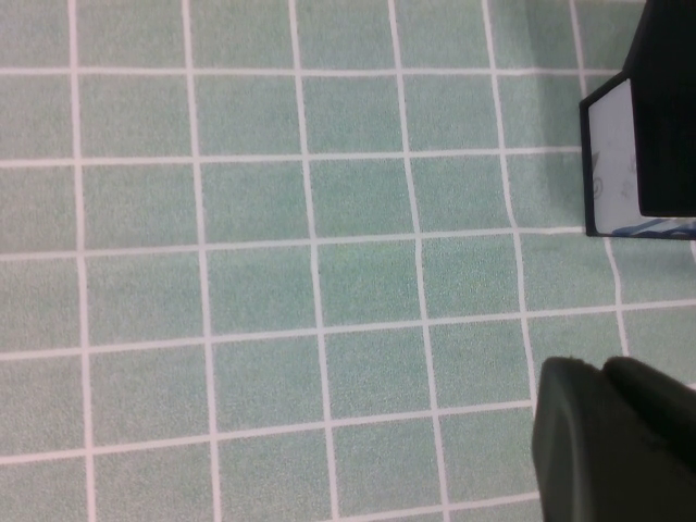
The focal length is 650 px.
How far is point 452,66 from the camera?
30.5cm

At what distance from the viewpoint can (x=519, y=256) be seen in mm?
295

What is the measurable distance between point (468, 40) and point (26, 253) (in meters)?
0.21

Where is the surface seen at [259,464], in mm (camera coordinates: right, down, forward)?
(-33, 77, 260)

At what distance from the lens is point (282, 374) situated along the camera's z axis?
0.27 metres

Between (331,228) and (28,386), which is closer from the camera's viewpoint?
(28,386)

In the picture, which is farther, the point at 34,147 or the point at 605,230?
the point at 605,230

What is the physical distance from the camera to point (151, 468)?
0.25m

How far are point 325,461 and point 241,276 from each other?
0.270 feet

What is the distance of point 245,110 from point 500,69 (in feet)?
0.40

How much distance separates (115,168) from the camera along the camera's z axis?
26.9 centimetres

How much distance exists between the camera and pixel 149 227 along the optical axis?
268 millimetres

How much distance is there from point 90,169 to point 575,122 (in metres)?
0.22

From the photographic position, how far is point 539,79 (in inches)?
12.29

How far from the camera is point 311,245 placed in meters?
0.28

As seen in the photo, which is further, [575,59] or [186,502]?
[575,59]

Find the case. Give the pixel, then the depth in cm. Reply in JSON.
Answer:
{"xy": [636, 151], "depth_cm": 28.5}

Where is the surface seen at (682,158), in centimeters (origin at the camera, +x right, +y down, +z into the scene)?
(14.2, -4.7, 27.8)
